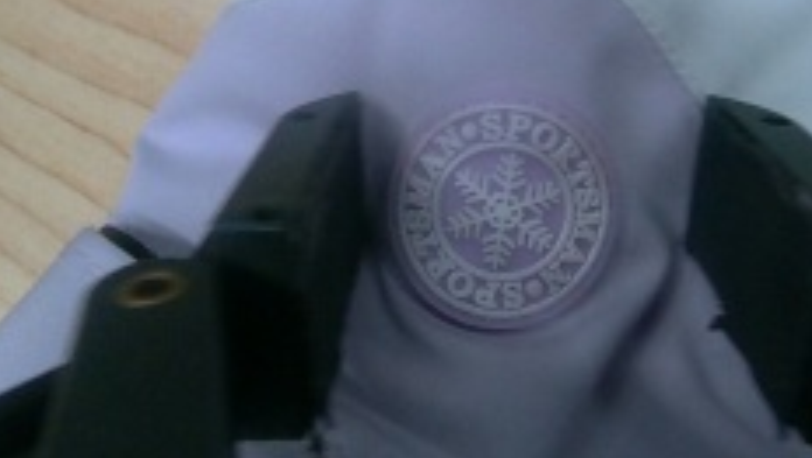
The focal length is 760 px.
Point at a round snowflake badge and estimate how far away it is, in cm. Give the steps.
Position in the image: (502, 215)
Opposite edges: (500, 106), (500, 330)
Apparent size = 330 - 106 = 224 px
True size: about 2.8 cm
Distance = focal length * true size / apparent size = 760 * 2.8 / 224 = 9.5 cm
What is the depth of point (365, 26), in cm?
10.8
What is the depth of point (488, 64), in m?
0.103
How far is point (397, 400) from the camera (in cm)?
9.3
